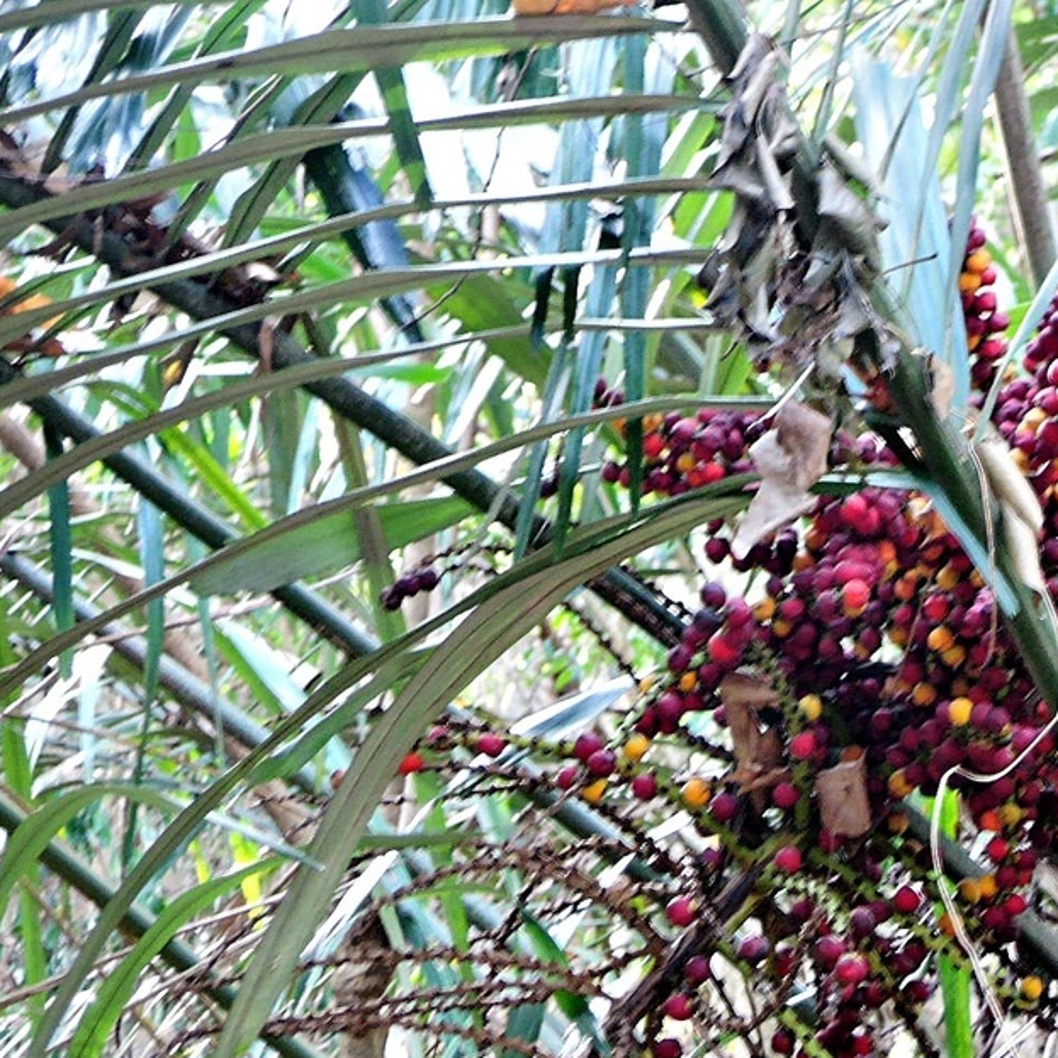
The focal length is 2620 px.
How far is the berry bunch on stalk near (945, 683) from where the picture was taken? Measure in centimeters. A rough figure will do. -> approx. 146 centimeters
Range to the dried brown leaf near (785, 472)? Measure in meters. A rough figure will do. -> approx. 1.20 meters
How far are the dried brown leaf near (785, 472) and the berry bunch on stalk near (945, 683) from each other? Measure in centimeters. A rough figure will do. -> approx. 29 centimeters
